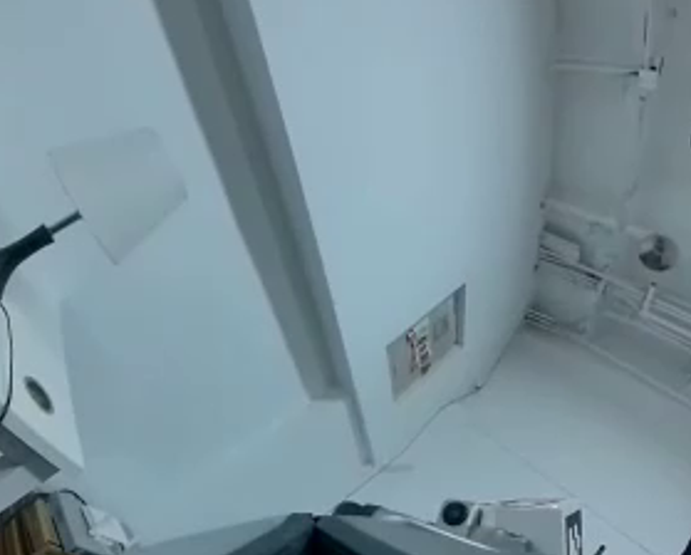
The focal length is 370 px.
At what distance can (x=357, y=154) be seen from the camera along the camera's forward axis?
3.600ft

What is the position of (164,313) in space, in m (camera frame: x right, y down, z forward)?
(-0.520, 0.095, 1.003)

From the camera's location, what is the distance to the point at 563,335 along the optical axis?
2424mm

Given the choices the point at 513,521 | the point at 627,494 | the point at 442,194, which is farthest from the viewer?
the point at 627,494

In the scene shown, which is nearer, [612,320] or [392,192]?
[392,192]

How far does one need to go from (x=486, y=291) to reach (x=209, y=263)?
148.9 cm

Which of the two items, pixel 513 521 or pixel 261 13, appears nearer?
pixel 513 521

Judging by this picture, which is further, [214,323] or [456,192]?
[456,192]

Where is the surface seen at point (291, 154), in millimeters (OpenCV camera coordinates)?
(-137, -321, 962)

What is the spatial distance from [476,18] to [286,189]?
3.143 ft

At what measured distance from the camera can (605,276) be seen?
201.0cm

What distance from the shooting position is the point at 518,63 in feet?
4.865

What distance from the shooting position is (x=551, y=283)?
92.40 inches

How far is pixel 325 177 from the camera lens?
104.3 centimetres

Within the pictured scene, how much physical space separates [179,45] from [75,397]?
3.236 feet

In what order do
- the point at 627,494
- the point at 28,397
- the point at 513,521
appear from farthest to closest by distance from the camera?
1. the point at 627,494
2. the point at 28,397
3. the point at 513,521

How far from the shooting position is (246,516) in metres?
1.487

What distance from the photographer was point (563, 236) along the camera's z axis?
2.136 meters

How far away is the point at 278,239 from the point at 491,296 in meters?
1.365

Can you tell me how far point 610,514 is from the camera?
5.091 feet

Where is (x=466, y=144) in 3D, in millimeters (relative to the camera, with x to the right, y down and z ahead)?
(471, -519, 1433)

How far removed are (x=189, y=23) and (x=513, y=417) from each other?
95.09 inches

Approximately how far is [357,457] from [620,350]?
1.842 metres
